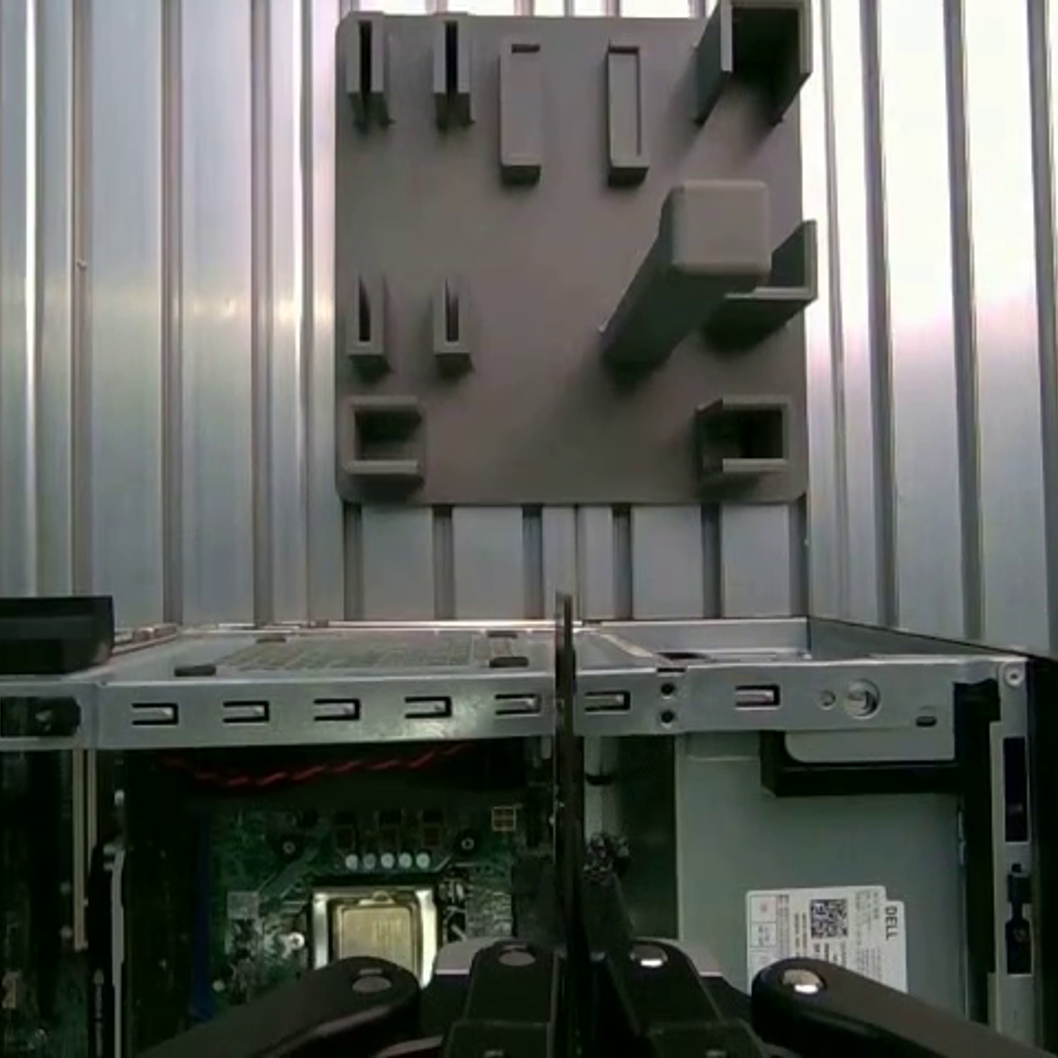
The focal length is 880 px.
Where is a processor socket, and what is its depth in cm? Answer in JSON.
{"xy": [358, 920], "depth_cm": 35.9}
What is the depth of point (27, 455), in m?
0.375
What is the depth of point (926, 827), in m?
0.231
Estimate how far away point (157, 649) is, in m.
0.291
